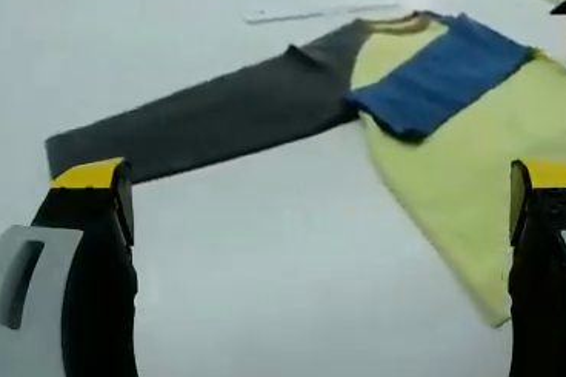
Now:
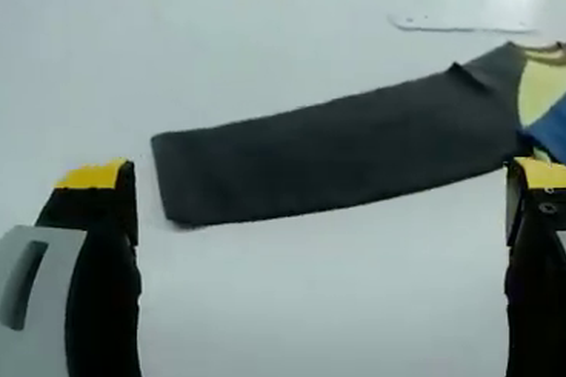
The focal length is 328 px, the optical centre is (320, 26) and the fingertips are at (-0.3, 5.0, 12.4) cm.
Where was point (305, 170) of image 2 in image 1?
[151, 148]
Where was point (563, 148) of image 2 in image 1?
[394, 109]
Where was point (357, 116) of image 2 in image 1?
[197, 102]
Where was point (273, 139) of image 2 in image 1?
[128, 129]
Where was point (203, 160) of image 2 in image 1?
[75, 153]
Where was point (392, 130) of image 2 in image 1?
[225, 109]
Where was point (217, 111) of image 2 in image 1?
[91, 113]
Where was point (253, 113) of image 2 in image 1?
[117, 110]
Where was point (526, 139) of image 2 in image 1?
[353, 104]
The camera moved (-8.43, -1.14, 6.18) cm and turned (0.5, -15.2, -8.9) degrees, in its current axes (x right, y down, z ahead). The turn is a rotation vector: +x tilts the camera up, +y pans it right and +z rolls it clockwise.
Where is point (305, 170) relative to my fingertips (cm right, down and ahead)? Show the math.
Same point in image 1: (151, 148)
Lens distortion: too large to triangulate
Estimated depth ≈ 21.8 cm
Right of the camera ≈ -1.1 cm
Down from the camera ≈ 10.3 cm
From the fingertips = (right, down, depth) - fingertips = (-1.1, 10.3, 21.8) - (-0.3, 5.0, 12.4) = (-0.8, 5.3, 9.4) cm
Between the fingers? no
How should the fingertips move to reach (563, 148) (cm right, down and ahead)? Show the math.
Same point in image 1: (394, 109)
Lens distortion: too large to triangulate
Estimated depth ≈ 22.3 cm
Right of the camera ≈ 22.3 cm
Down from the camera ≈ 11.2 cm
From the fingertips = (right, down, depth) - fingertips = (22.3, 11.2, 22.3) - (-0.3, 5.0, 12.4) = (22.6, 6.2, 9.9) cm
Between the fingers? no
